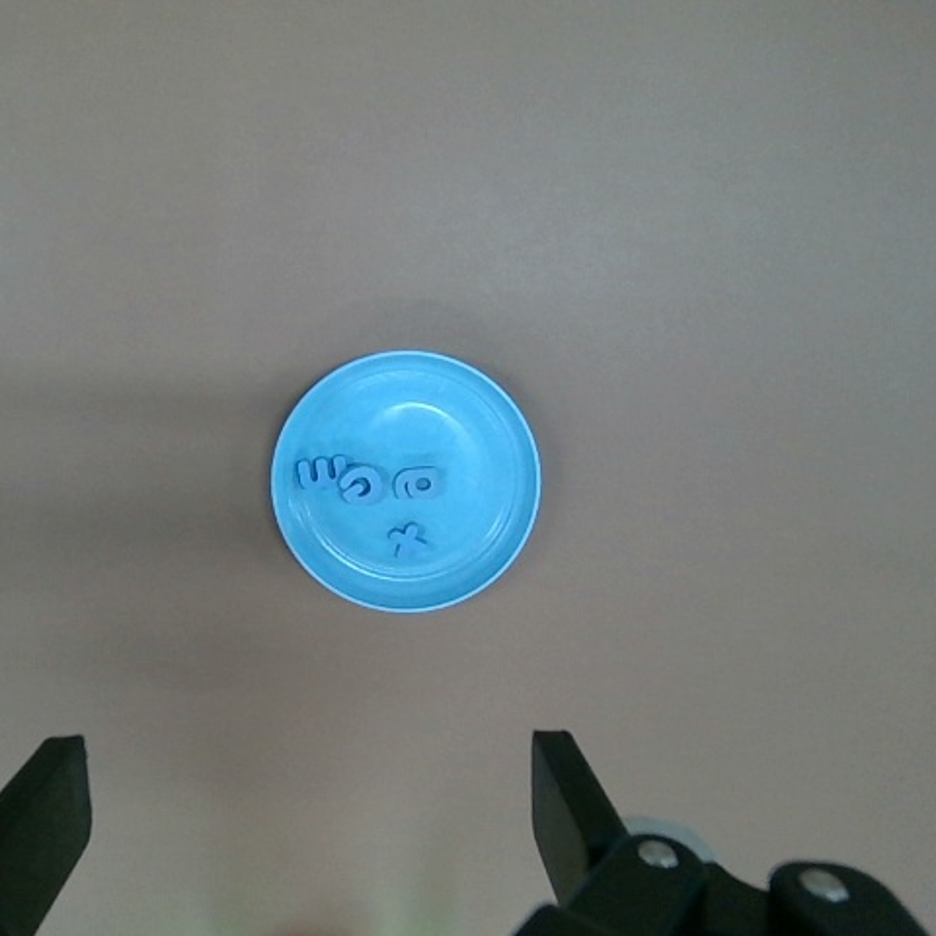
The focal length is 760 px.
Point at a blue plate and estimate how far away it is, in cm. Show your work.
Position in the image: (404, 459)
Endpoints: (272, 481), (539, 481)
Apparent size = 539 − 272 = 267 px
Real size ≈ 19.7 cm
Distance from the camera = focal length × real size ÷ apparent size = 760 × 19.7 ÷ 267 = 56.1 cm
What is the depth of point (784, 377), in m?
0.549
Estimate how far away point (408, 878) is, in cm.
65.3
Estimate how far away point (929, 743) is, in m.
0.602
